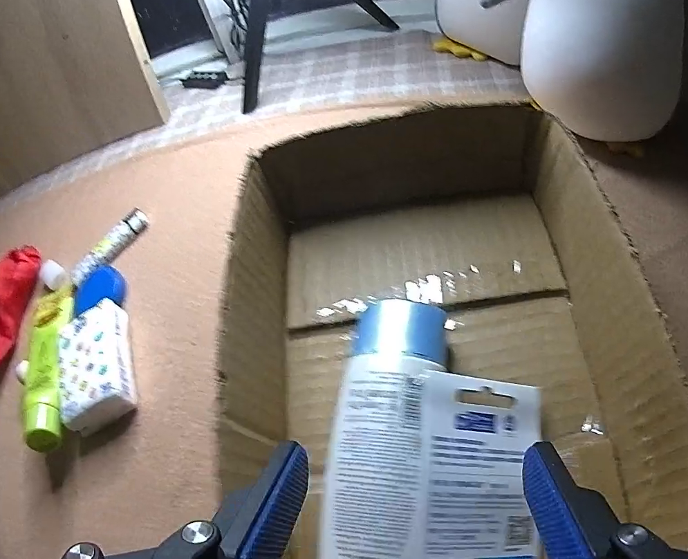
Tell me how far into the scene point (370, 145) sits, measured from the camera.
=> Around 0.233m
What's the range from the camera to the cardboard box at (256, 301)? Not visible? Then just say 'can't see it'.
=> Around 0.207m
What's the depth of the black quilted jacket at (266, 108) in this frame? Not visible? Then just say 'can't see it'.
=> can't see it
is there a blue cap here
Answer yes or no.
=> Yes
